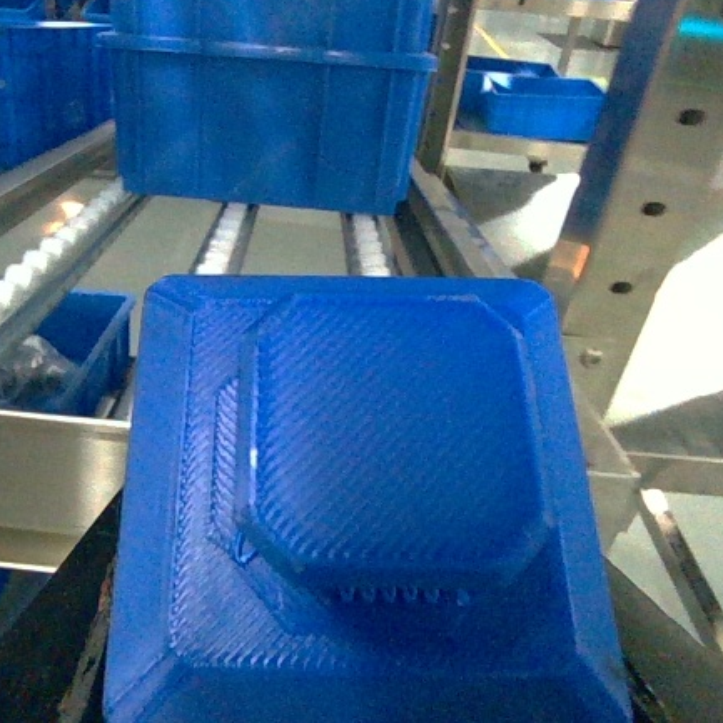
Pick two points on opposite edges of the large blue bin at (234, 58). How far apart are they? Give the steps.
True size ≈ 32.3 cm
Endpoints: (115, 53), (432, 68)
Size in the image = √((432 - 115)² + (68 - 53)²) = 317 px
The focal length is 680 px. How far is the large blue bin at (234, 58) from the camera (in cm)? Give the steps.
Depth = focal length × true size / size in the image = 680 × 32.3 / 317 = 69.3 cm
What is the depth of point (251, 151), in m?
0.731
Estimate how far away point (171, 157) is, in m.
0.748
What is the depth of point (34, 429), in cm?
30.9
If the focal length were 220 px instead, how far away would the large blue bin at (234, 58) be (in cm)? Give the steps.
Depth = focal length × true size / size in the image = 220 × 32.3 / 317 = 22.4 cm
